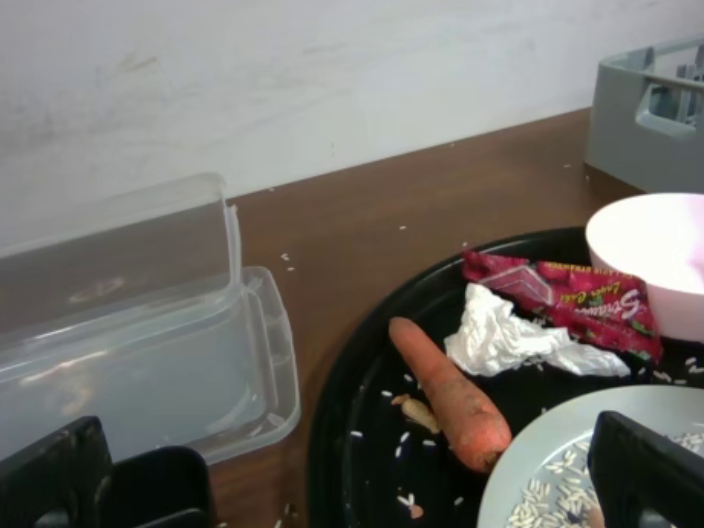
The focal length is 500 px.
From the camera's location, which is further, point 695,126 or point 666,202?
point 695,126

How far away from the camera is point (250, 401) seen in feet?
0.958

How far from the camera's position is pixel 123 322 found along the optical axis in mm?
413

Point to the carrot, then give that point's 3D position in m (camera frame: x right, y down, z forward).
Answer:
(452, 395), at (0.053, 0.070, 0.263)

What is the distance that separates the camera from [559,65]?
0.635 meters

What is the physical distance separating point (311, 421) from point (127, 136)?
1.381 ft

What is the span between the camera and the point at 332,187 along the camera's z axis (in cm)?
58.9

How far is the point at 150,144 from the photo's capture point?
55.9cm

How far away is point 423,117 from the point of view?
2.043 ft

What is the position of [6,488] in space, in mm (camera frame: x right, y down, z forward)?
(-48, 31, 68)

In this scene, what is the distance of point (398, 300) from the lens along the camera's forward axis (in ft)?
1.165

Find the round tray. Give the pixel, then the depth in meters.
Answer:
(368, 447), 0.275 meters

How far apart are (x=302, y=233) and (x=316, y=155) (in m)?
0.146

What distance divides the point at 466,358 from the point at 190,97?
0.426 m

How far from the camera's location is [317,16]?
53.9 cm

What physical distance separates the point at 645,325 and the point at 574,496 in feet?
0.371

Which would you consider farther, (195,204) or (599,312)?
(195,204)

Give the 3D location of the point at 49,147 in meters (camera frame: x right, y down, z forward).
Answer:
(-0.327, -0.126, 0.535)

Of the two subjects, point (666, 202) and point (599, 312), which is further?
point (666, 202)
